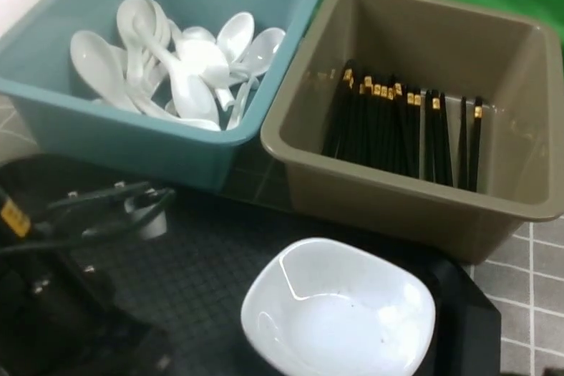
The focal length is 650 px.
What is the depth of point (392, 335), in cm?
45.7
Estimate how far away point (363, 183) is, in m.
0.465
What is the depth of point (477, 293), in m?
0.468
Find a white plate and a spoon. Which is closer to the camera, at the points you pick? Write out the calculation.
White plate: at (337, 311), depth ≈ 47.4 cm
Spoon: at (96, 64), depth ≈ 60.9 cm
Compare the depths: 47.4 < 60.9
Answer: white plate
